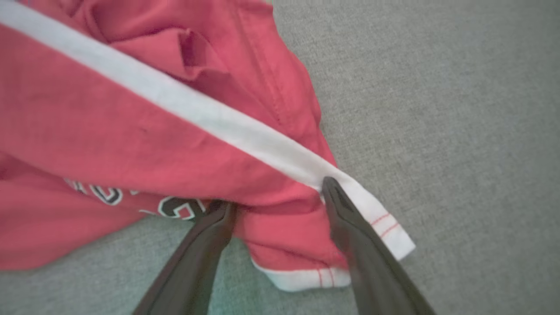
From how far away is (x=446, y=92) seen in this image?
0.411ft

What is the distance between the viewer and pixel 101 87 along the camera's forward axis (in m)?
0.068

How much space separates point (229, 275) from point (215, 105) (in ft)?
0.237

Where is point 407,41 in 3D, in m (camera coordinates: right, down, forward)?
(0.083, -0.083, 0.136)

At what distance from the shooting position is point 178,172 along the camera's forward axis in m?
0.077

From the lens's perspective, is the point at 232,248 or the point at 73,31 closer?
the point at 73,31

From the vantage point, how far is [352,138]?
114 mm

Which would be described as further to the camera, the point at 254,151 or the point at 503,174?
the point at 503,174

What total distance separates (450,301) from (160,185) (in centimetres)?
13.6

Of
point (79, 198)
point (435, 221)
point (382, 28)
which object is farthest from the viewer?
point (382, 28)

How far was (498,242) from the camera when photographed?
103mm

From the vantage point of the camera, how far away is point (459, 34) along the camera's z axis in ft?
0.463

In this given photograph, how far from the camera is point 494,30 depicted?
0.145 m

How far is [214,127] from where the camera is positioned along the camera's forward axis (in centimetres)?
8.0

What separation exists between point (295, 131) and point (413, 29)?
0.124 m

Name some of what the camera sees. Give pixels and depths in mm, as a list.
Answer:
- garment (131, 144): 73 mm

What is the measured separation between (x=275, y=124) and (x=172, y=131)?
40 mm

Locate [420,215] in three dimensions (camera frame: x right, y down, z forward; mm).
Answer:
(70, 24, 104)
